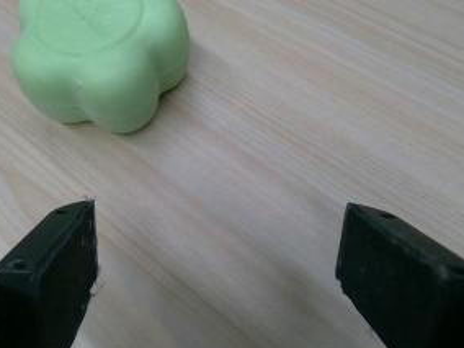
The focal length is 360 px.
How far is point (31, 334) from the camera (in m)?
0.07
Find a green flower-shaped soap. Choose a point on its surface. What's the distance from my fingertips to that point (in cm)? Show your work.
Where the fingertips would meet: pixel (210, 216), depth: about 11.2 cm
Green flower-shaped soap: pixel (100, 53), depth: about 11.7 cm
Forward = object depth - fingertip depth = 11.7 - 11.2 = 0.5 cm
Right of the fingertips: about -3.6 cm
Down from the fingertips: about -5.4 cm
Distance = sqrt(forward^2 + right^2 + down^2) = sqrt(0.5^2 + (-3.6)^2 + (-5.4)^2) = 6.5 cm
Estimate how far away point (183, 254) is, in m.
0.13
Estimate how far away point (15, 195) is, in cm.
14.0
